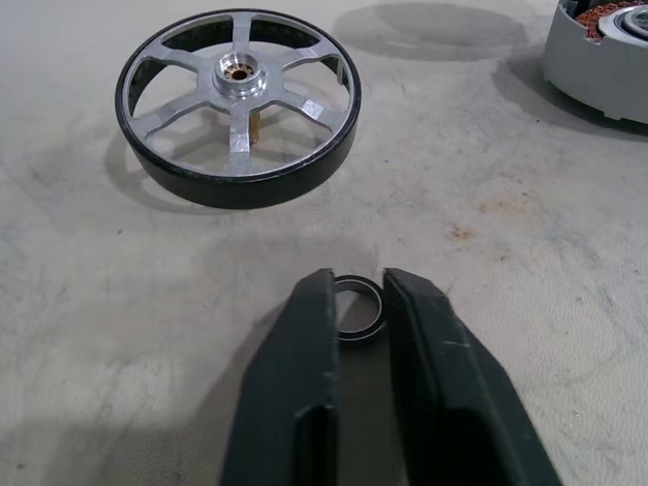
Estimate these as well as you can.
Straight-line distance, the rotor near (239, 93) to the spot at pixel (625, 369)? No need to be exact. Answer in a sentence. The estimated distance from the spot at pixel (625, 369) to the rotor near (239, 93) is 13 cm.
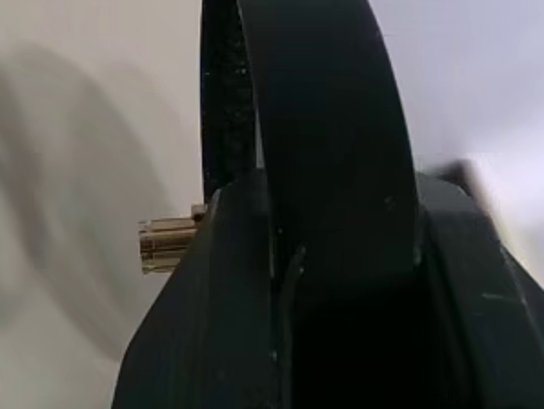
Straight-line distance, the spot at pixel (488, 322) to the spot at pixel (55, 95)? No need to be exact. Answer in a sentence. The estimated distance from the spot at pixel (55, 95) to the spot at pixel (488, 322) is 18 cm.
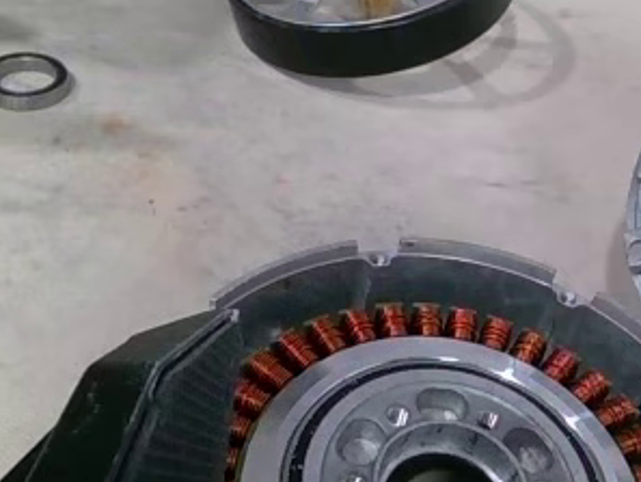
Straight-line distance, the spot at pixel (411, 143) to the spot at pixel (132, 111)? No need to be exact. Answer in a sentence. The estimated distance from the spot at pixel (132, 111) to the spot at pixel (411, 143) is 6 cm.
